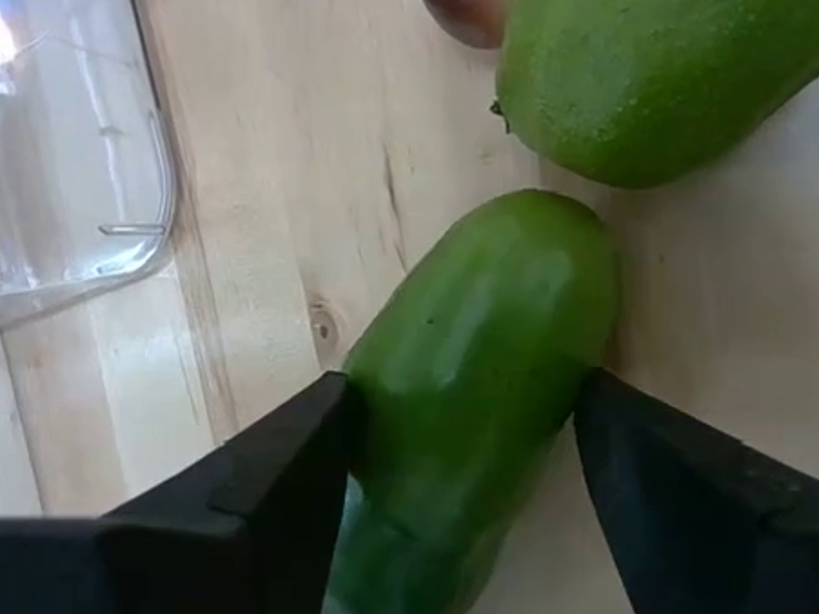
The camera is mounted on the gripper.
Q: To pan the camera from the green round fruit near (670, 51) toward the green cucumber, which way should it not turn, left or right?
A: Right.
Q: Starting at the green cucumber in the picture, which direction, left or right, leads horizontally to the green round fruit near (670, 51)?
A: Right.
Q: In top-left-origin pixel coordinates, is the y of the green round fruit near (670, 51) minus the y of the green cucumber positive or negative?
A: Negative.
